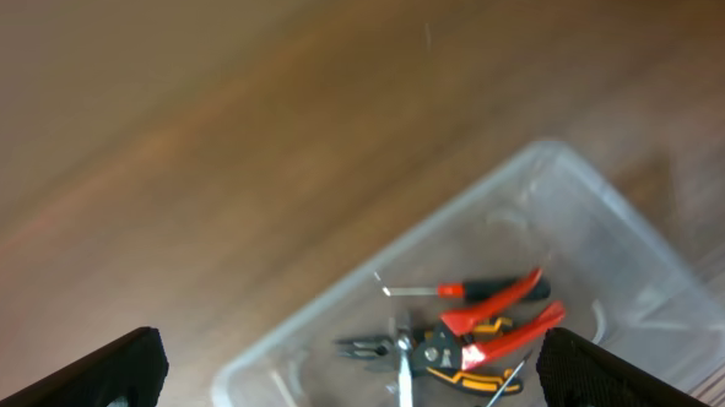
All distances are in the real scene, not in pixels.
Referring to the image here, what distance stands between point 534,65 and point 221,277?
40.3 cm

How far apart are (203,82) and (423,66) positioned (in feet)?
0.854

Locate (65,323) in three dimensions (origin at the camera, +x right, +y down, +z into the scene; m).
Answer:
(-0.311, 0.126, 0.408)

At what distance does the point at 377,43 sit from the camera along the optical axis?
1.517 ft

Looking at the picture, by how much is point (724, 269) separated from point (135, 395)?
0.468 m

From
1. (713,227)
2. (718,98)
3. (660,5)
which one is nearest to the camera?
(713,227)

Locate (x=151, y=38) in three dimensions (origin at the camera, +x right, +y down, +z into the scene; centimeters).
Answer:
(-26.7, -20.9, 49.7)

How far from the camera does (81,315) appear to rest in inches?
16.08

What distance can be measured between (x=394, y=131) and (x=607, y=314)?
268 millimetres

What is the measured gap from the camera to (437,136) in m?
0.424

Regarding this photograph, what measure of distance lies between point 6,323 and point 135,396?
477 mm

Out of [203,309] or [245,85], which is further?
[245,85]

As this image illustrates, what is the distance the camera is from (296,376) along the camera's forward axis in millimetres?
371

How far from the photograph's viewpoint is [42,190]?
453 millimetres

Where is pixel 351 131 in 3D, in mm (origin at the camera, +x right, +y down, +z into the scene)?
(-12, -78, 436)

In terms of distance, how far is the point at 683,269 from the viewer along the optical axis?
36.4 centimetres

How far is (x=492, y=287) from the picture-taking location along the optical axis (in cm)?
36.8

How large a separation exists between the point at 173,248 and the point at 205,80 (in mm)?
202

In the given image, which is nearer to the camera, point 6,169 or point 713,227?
point 713,227

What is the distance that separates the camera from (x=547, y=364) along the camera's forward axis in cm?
9.3

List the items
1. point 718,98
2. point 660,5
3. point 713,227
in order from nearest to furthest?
1. point 713,227
2. point 718,98
3. point 660,5

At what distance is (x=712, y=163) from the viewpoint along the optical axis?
38.7 cm

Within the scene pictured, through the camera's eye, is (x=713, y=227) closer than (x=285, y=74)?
Yes
